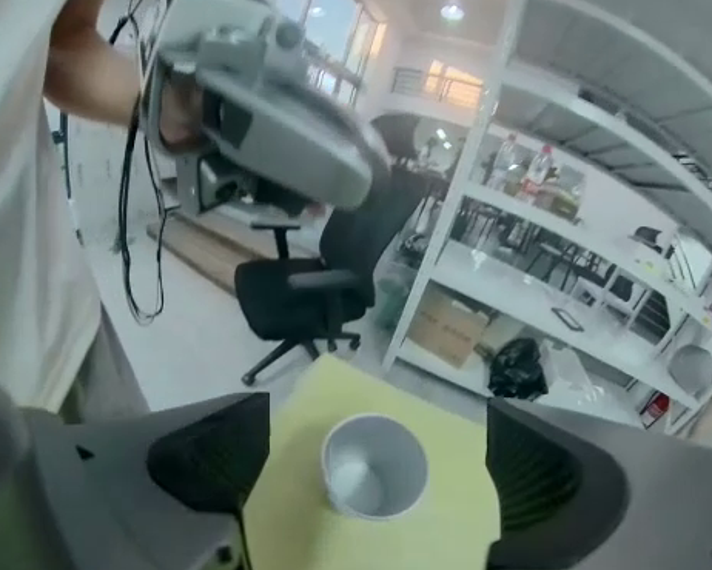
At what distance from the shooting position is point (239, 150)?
0.325ft

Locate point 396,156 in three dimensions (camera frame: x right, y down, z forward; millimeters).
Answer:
(168, -555, 911)

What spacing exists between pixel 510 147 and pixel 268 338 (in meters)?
1.162

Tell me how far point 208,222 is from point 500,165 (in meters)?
2.454

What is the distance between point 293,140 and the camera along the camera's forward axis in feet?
0.290

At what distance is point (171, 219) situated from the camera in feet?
7.019

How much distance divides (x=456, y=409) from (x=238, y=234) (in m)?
2.158

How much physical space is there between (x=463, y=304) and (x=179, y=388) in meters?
1.429

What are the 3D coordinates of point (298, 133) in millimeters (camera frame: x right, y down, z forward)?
(-25, -63, 86)

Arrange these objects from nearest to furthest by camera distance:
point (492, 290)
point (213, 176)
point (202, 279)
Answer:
point (213, 176) < point (492, 290) < point (202, 279)

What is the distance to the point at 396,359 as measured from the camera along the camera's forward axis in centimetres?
138.2

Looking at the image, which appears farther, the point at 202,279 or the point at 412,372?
the point at 202,279

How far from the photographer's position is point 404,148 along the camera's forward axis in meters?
0.836

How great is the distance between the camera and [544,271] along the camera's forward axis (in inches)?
98.39

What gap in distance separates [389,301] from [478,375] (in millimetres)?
729

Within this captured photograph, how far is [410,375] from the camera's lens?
4.234 ft

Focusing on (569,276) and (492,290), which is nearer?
(492,290)

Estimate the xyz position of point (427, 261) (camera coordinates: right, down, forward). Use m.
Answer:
(0.309, -0.104, 0.969)

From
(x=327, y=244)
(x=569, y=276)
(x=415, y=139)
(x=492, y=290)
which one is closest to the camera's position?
(x=415, y=139)

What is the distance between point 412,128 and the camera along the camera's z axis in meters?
0.780

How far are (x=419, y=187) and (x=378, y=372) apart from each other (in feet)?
3.324

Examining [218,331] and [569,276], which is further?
[569,276]

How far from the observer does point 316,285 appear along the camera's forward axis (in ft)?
2.364
